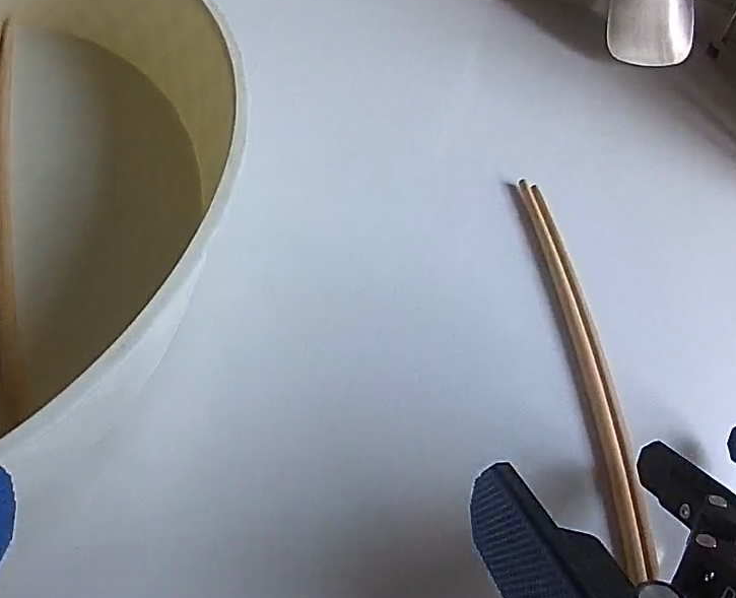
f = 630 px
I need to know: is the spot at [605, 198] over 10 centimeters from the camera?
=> Yes
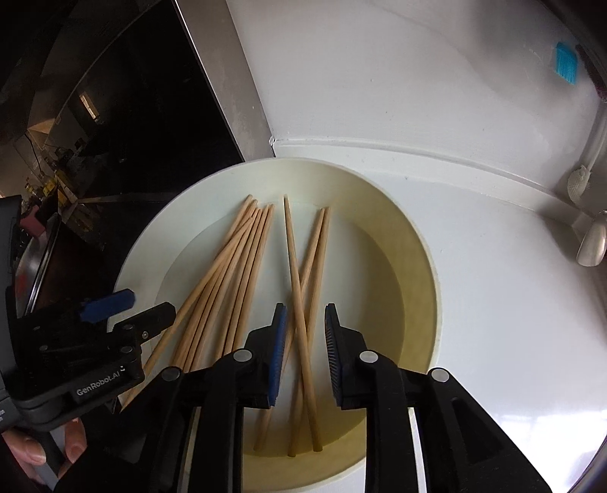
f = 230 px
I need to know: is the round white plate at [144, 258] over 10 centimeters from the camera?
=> Yes
